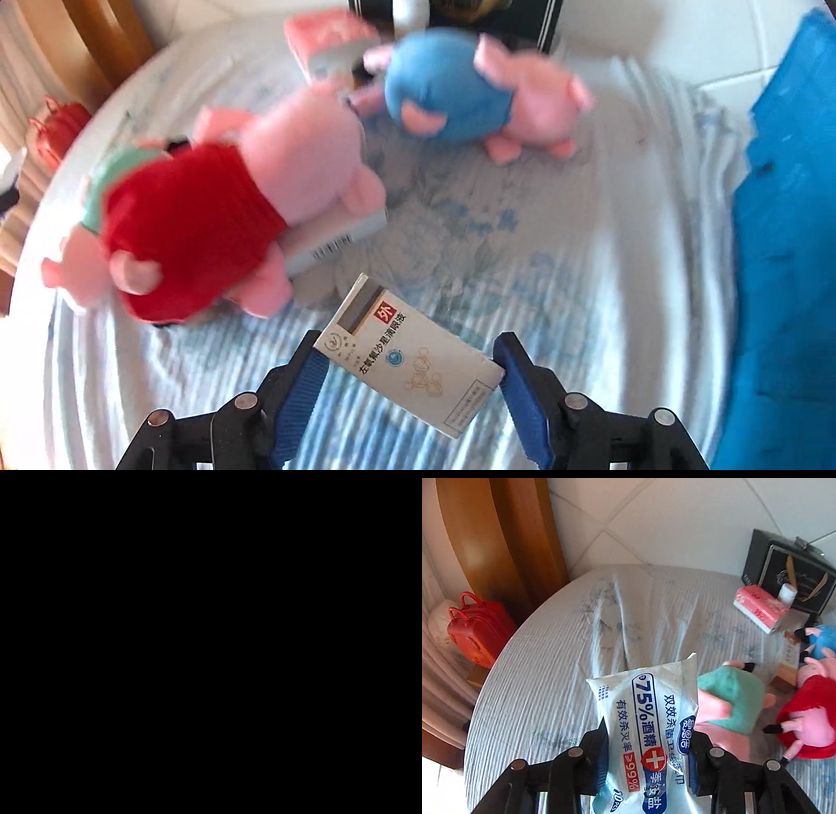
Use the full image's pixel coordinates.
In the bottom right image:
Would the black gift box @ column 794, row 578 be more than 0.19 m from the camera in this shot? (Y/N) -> Y
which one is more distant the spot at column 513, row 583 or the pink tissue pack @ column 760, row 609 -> the spot at column 513, row 583
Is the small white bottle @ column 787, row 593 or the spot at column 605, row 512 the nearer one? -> the small white bottle @ column 787, row 593
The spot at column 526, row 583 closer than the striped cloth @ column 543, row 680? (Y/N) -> N
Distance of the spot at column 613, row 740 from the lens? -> 0.090 m
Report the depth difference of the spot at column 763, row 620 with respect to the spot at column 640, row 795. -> 0.271 m
